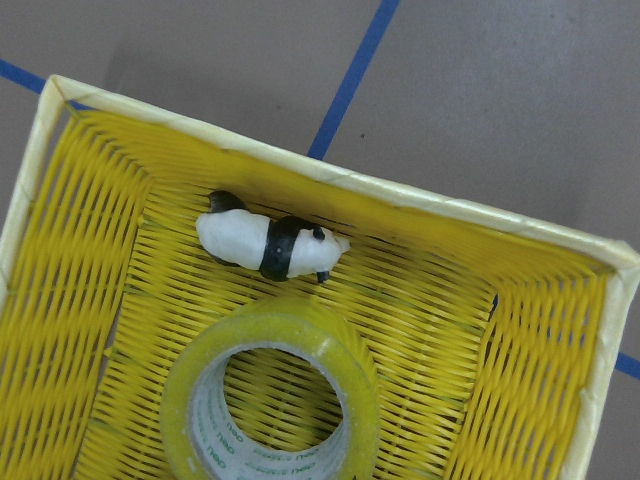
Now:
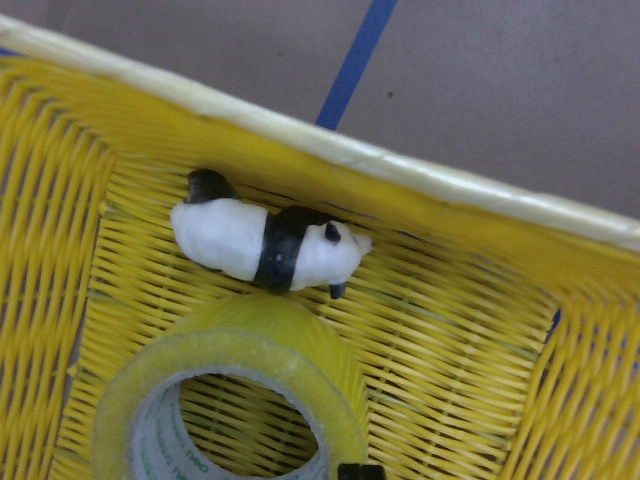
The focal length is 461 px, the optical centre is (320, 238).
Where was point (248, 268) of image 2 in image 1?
[256, 258]
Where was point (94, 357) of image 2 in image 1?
[126, 340]
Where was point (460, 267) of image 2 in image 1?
[419, 264]
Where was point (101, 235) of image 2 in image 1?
[137, 242]
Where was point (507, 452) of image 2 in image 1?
[464, 413]
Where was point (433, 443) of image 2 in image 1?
[404, 407]
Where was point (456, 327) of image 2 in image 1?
[419, 310]
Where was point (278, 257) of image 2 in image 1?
[278, 250]
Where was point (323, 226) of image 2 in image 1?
[312, 229]
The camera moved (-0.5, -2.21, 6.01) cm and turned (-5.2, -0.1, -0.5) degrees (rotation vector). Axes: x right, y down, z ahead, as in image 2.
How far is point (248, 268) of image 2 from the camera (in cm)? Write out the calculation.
Match in image 1: (256, 258)
Lens distortion: small
With the camera's turn undone = (256, 258) rotated by (5.2, 0.1, 0.5) degrees = (257, 216)
Shift in y = 216 - 268 = -52 px
Pixels from centre = 216 - 238 = -22 px
Depth = (focal length × move down - pixels from centre × move ahead) / shift = (461 × (-2.21) - (-22) × 6.01) / (-52) = (-1018.81 - (-132.22)) / (-52) = -886.59 / (-52) = 17.0 cm
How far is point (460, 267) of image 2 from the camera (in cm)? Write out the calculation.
Match in image 1: (419, 264)
Lens distortion: small
With the camera's turn undone = (419, 264) rotated by (5.2, 0.1, 0.5) degrees = (420, 223)
Shift in y = 223 - 267 = -44 px
Pixels from centre = 223 - 238 = -15 px
Depth = (focal length × move down - pixels from centre × move ahead) / shift = (461 × (-2.21) - (-15) × 6.01) / (-44) = (-1018.81 - (-90.15)) / (-44) = -928.66 / (-44) = 21.1 cm
